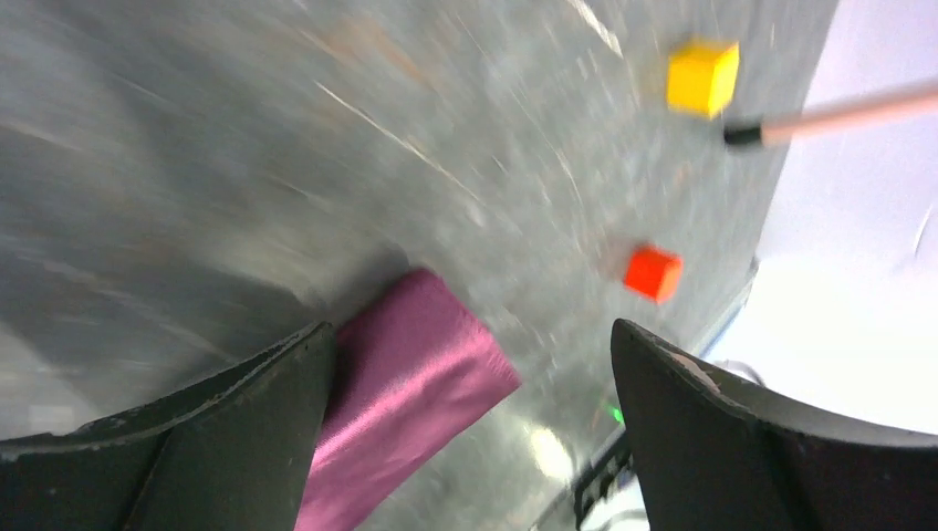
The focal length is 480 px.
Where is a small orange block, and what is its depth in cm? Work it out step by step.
Pixel: (653, 276)
Edge pixels: (630, 265), (677, 283)
Size in pixels = √((677 − 630)² + (283 − 265)²) = 50 px
Actual size ≈ 3.5 cm
Depth = focal length × actual size / size in pixels = 480 × 3.5 / 50 = 33.6 cm
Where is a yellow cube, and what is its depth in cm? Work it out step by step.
Pixel: (705, 61)
Edge pixels: (697, 114), (706, 42)
Size in pixels = √((706 − 697)² + (114 − 42)²) = 73 px
Actual size ≈ 3.6 cm
Depth = focal length × actual size / size in pixels = 480 × 3.6 / 73 = 23.7 cm
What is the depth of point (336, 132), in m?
0.132
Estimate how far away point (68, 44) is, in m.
0.087
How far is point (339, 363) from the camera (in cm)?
16.5
